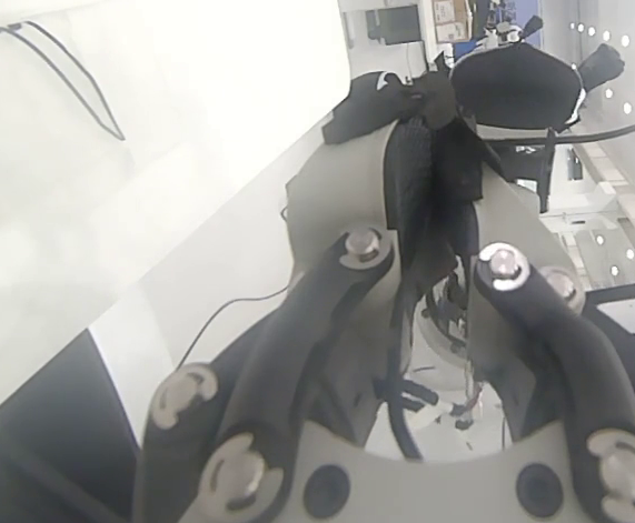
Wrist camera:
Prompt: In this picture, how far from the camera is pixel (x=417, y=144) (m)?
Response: Looks like 0.114 meters.

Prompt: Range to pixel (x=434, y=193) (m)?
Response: I'd say 0.120 meters.

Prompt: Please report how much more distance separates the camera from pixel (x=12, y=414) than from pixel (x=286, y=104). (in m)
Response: Pixel (x=12, y=414) is 0.180 meters farther back.

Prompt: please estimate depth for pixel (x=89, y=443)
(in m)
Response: Approximately 0.805 meters.

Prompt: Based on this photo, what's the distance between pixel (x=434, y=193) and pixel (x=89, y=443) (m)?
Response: That's roughly 0.780 meters.

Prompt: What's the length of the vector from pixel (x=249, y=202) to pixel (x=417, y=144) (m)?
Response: My estimate is 1.757 meters.

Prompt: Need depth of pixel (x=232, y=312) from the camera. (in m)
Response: About 1.778 meters.

